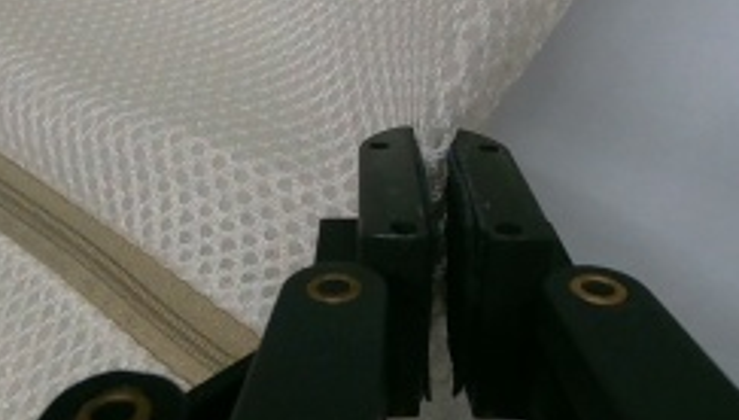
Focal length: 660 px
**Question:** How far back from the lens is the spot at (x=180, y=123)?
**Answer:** About 14.8cm.

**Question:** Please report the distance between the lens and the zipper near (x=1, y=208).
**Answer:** About 16.0cm.

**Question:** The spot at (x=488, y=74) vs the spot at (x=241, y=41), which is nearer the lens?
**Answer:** The spot at (x=488, y=74).

